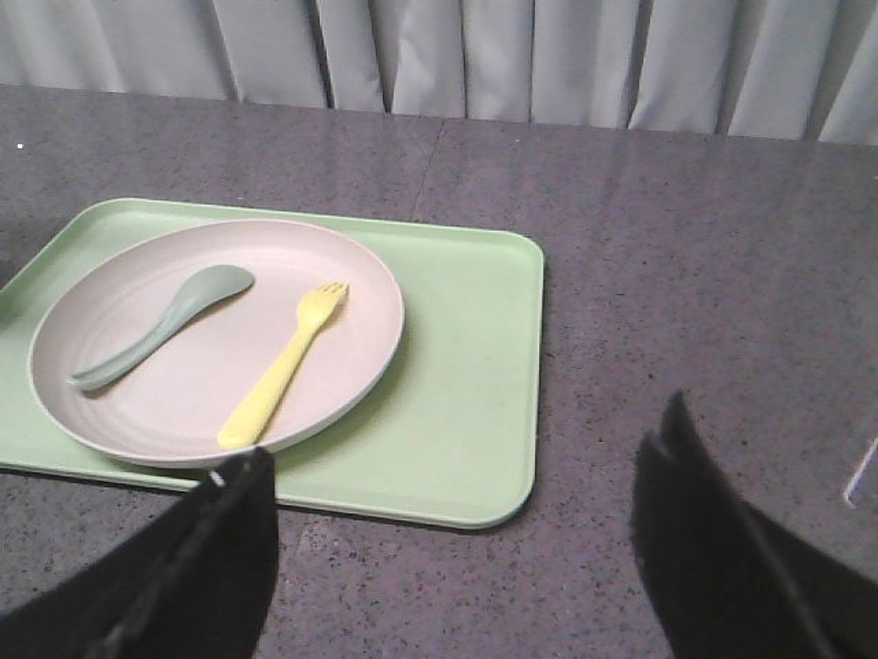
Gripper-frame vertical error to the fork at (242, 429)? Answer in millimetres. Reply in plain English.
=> The TCP, moving up or down in gripper coordinates to center on the fork at (242, 429), needs to go 126 mm down.
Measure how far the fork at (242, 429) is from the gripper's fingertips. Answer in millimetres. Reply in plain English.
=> The gap between the jaw tips and the fork at (242, 429) is about 295 mm.
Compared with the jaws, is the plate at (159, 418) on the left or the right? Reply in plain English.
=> The lateral correction needed for the plate at (159, 418) is to the left.
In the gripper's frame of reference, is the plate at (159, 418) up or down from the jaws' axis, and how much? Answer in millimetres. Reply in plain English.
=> The up/down offset of the plate at (159, 418) from the tool axis, in the gripper's own frame, is 127 mm down.
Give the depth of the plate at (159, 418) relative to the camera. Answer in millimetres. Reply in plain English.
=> From where the picture was taken, the plate at (159, 418) is about 400 mm away.
